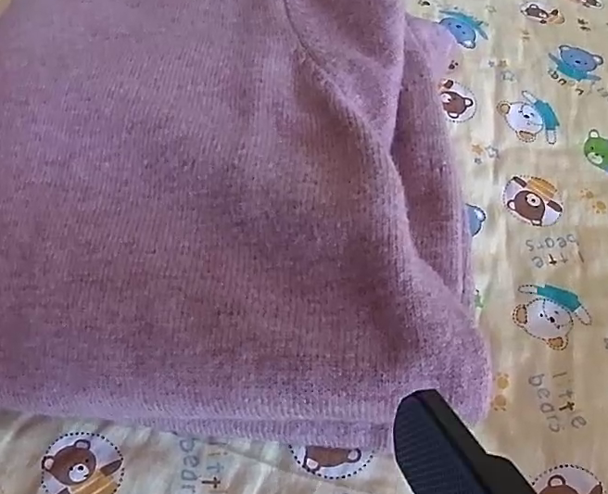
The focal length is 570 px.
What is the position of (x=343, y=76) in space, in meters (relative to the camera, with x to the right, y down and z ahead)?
(0.018, -0.070, 0.231)

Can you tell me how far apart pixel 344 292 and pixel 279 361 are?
28 millimetres

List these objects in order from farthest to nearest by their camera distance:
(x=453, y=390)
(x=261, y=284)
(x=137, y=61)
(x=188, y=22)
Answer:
1. (x=188, y=22)
2. (x=137, y=61)
3. (x=261, y=284)
4. (x=453, y=390)

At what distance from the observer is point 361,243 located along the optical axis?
0.535 feet

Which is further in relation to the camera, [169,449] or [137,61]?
[137,61]

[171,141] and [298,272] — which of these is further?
[171,141]

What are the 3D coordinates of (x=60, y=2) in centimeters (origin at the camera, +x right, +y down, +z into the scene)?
(-12.6, -13.4, 26.7)

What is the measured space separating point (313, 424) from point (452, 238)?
7.9 cm

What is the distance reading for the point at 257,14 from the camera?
0.871 ft

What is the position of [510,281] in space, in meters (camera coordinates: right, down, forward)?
(0.094, 0.016, 0.246)

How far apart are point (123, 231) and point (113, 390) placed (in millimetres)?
55

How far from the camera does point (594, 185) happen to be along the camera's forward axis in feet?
0.89

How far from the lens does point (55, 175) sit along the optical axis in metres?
0.20

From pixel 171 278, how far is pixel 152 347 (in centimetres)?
2.3

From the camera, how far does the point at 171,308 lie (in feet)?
0.54

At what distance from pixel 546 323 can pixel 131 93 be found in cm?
19.8

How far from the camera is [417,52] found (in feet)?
0.82

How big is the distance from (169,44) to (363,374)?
0.574 ft

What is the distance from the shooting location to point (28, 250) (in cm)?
18.2

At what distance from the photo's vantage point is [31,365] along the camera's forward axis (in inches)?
6.57

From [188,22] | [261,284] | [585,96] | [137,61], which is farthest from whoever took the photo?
[585,96]

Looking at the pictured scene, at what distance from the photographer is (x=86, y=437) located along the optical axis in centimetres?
18.9

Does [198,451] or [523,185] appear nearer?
[198,451]
